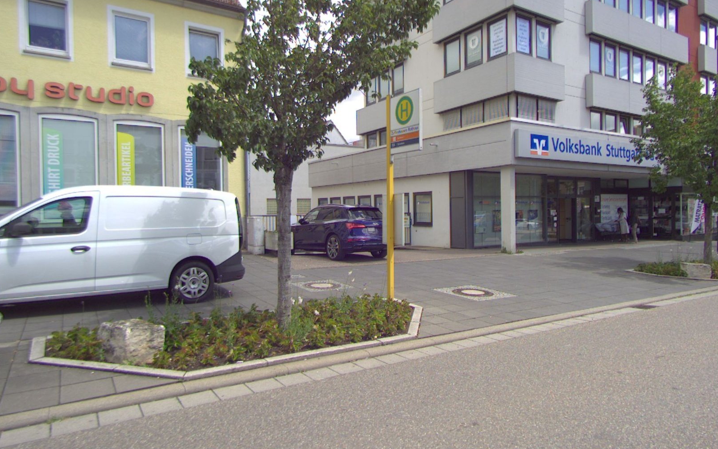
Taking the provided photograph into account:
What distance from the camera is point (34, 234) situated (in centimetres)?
574

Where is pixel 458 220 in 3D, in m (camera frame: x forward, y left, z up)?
(17.35, -3.90, 0.17)

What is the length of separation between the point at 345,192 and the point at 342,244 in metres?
12.1

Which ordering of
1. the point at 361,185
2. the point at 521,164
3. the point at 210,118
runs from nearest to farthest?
the point at 210,118 < the point at 521,164 < the point at 361,185

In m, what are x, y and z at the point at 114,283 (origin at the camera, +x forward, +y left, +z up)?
(6.34, 3.59, -0.83)

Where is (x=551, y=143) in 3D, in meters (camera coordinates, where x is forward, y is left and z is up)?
(16.01, -6.94, 2.84)

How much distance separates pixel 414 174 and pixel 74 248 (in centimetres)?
1498

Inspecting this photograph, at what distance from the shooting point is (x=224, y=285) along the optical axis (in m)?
8.12

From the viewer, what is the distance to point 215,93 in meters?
5.32

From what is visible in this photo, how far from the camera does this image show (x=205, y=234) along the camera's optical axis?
7.09 metres

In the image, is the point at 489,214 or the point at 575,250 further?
the point at 489,214

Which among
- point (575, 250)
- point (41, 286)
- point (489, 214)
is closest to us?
point (41, 286)

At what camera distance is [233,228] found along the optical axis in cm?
739

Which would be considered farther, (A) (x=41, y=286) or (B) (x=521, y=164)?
(B) (x=521, y=164)

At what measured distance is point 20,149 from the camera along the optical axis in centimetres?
1115

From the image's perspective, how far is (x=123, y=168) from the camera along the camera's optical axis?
12.6 meters

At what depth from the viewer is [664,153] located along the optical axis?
11.8 m

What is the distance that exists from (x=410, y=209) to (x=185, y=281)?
13.9 metres

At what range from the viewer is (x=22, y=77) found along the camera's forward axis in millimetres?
11105

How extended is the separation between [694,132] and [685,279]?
172 inches

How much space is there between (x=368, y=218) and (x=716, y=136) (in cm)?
985

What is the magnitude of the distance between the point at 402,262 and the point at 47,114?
10304mm

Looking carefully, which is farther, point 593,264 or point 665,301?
point 593,264
